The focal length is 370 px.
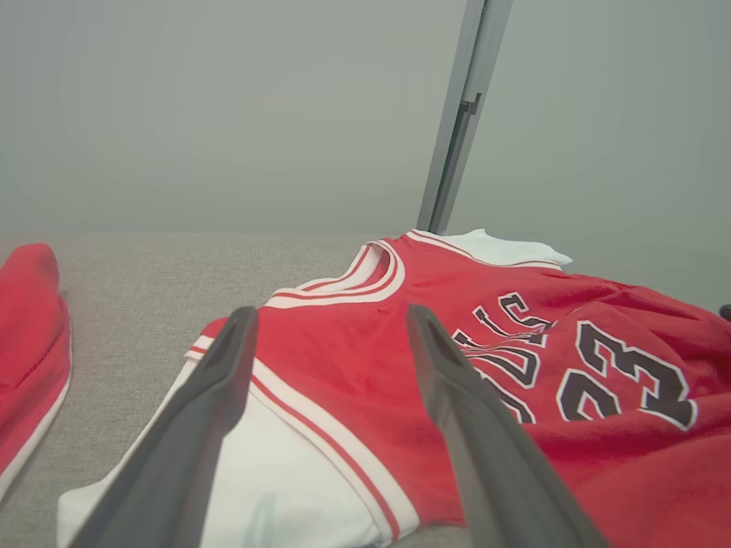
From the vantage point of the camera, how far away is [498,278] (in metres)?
0.325

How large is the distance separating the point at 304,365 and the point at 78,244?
0.901ft

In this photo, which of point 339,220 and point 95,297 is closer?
point 95,297

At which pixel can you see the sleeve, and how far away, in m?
(279,472), 0.159 m

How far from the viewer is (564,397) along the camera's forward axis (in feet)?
0.722

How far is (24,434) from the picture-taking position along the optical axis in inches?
6.13

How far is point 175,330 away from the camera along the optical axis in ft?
0.788

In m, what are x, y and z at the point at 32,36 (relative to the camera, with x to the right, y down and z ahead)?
(-0.444, -0.320, 0.459)

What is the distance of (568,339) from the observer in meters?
0.243

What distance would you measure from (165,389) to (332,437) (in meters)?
0.100

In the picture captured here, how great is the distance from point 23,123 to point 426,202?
26.27 inches

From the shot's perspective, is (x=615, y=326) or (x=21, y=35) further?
(x=21, y=35)

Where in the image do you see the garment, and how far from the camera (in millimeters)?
(536, 366), 223 millimeters

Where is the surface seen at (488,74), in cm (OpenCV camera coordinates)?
(20.6, -33.6, 64.8)

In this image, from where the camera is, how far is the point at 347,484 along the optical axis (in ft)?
0.505

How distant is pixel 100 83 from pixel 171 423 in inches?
25.10

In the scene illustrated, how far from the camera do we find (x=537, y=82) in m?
0.669

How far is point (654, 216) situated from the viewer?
862 millimetres

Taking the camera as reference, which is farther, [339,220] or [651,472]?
[339,220]
